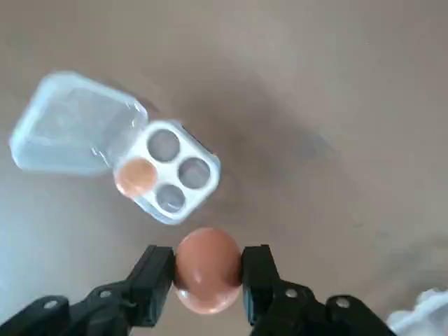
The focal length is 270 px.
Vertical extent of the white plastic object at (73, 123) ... 117 mm
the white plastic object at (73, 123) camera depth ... 264 mm
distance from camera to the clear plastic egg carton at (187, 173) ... 332 mm
